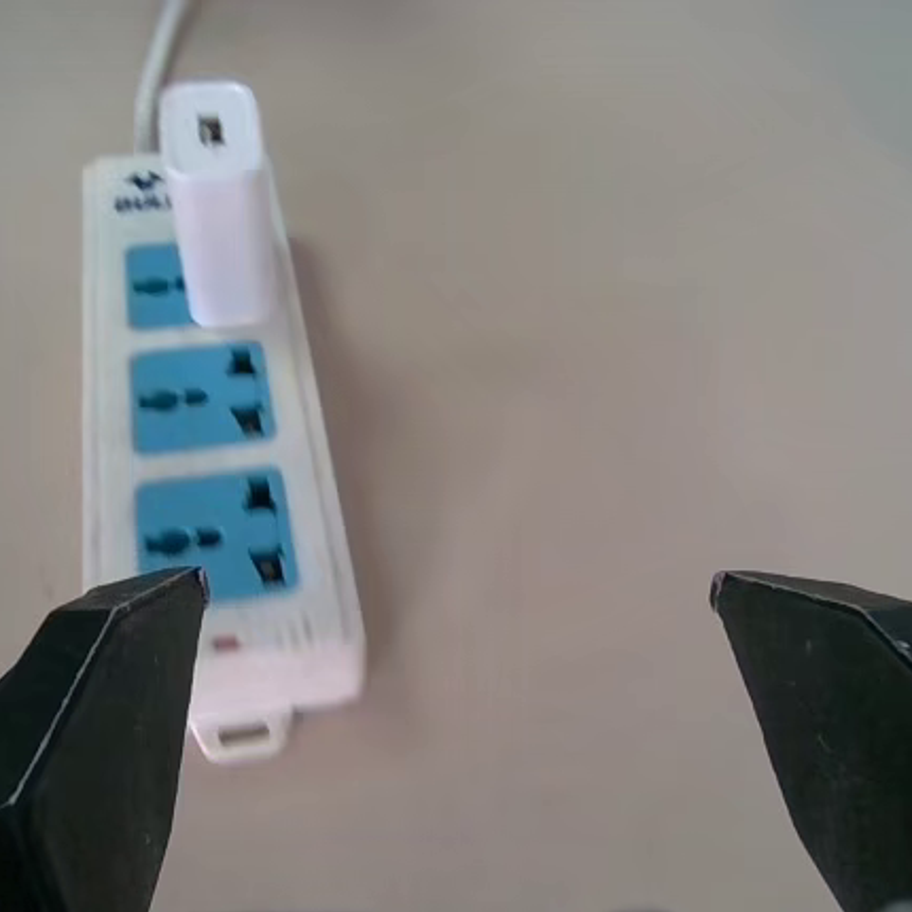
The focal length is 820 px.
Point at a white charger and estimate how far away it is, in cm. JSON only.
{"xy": [215, 158], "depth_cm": 17.6}
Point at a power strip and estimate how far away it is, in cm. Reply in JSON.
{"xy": [208, 471], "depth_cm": 18.2}
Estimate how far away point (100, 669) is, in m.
0.069
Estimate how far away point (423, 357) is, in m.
0.253
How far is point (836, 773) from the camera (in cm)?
7.7
